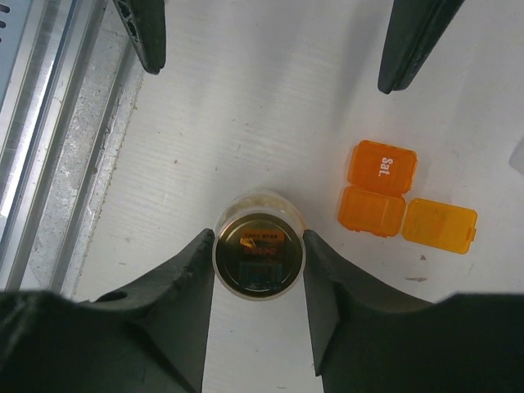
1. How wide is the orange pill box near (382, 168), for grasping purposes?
~41 mm
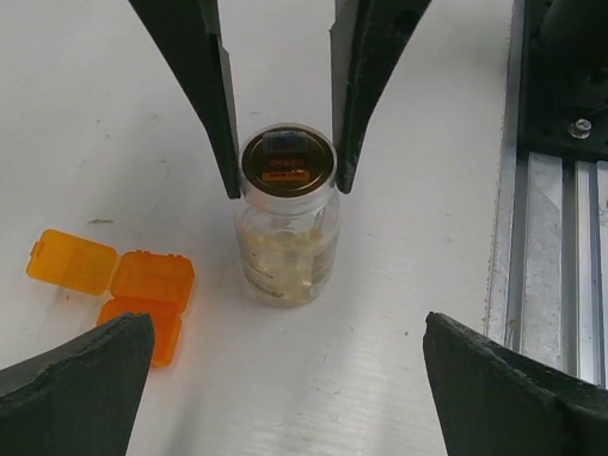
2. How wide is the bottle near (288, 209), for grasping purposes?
~46 mm
